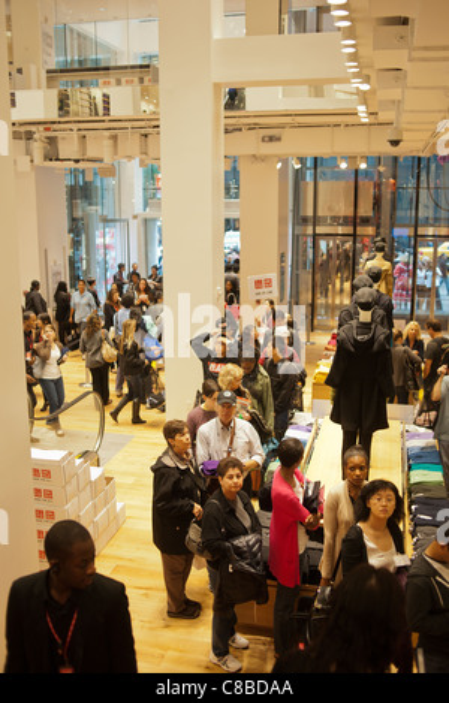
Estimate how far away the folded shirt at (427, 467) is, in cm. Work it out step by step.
Opposite edges: (409, 466), (442, 468)
Physical size ~ 29.7 cm
Size in pixels = sqrt((442 - 409)**2 + (468 - 466)**2) = 33 px
Focal length ~ 710 px
Depth = focal length * physical size / size in pixels = 710 * 29.7 / 33 = 639.0 cm
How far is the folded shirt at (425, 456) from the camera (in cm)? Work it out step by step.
Opposite edges: (407, 456), (439, 455)
Physical size ~ 30.1 cm
Size in pixels = sqrt((439 - 407)**2 + (456 - 455)**2) = 32 px
Depth = focal length * physical size / size in pixels = 710 * 30.1 / 32 = 667.8 cm
